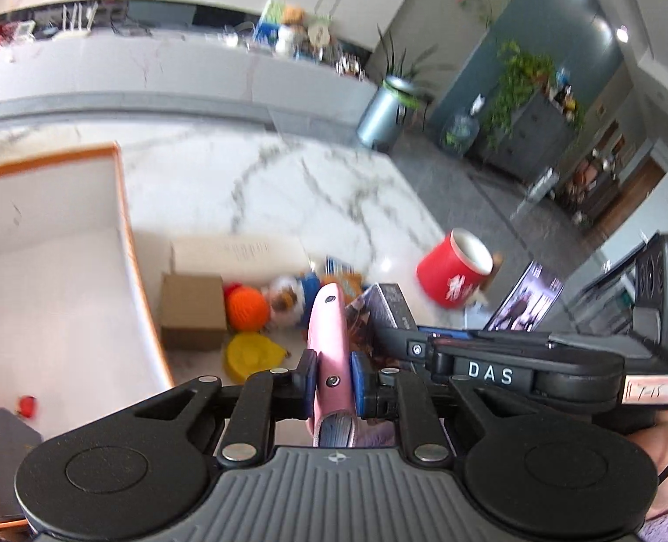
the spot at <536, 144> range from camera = 252 centimetres
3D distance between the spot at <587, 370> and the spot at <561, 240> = 330 centimetres
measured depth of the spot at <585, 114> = 249 centimetres
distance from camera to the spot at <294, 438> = 27 centimetres
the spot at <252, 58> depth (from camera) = 137 centimetres
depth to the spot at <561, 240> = 261 centimetres
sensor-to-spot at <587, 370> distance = 9 centimetres
